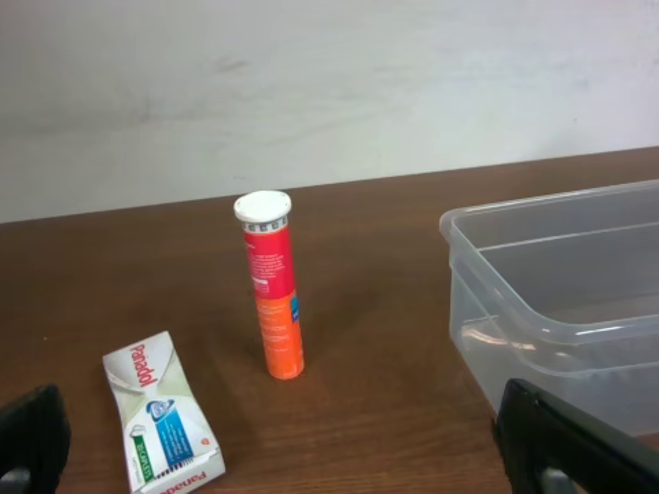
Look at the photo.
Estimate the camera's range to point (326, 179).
640 mm

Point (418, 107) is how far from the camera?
604 mm

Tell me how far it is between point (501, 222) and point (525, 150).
387 mm

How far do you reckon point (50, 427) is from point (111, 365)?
249 mm

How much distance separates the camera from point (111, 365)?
305 mm

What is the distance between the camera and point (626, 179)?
589 mm

